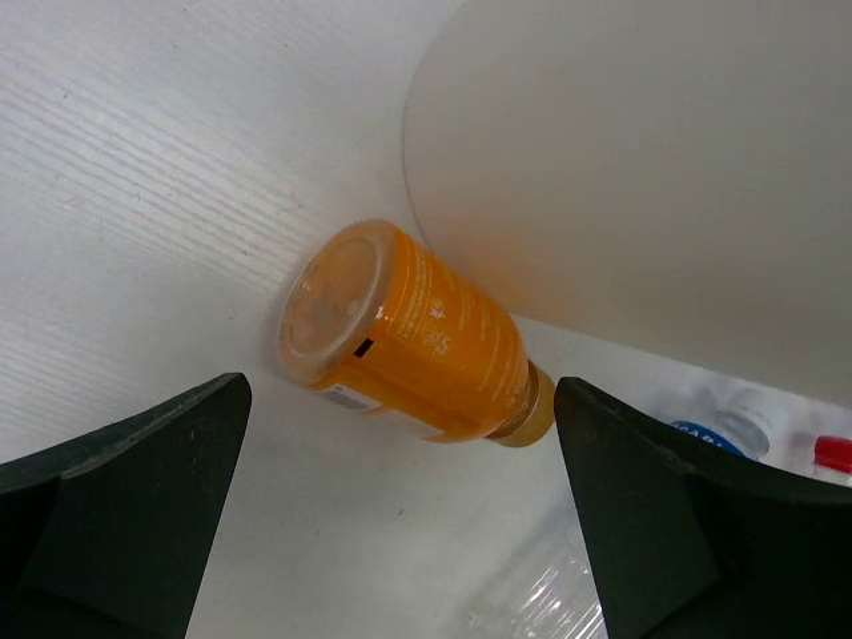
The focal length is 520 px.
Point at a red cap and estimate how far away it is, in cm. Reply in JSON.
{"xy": [832, 451], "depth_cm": 32.4}
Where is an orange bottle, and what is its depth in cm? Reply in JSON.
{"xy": [386, 332], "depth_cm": 15.1}
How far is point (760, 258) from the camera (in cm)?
9.5
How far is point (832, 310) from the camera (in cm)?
9.0
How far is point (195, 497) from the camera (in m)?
0.12
